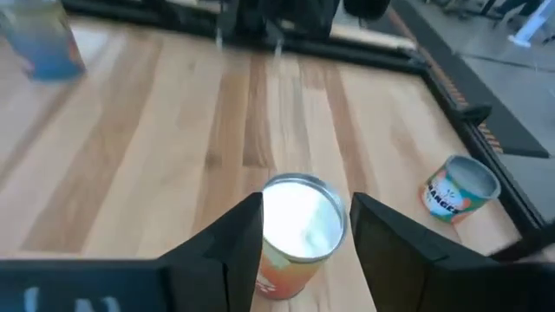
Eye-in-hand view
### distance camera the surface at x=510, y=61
311.7 cm.

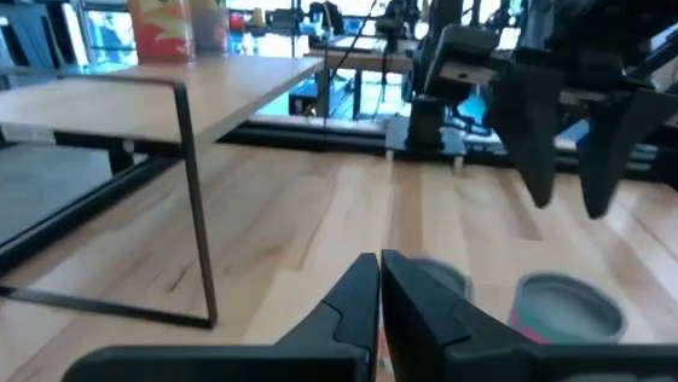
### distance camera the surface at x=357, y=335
6.1 cm.

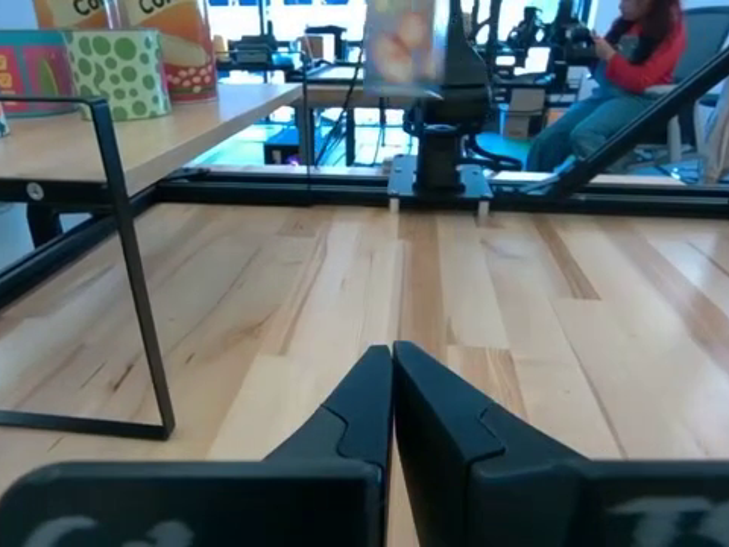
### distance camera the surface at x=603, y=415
30.2 cm.

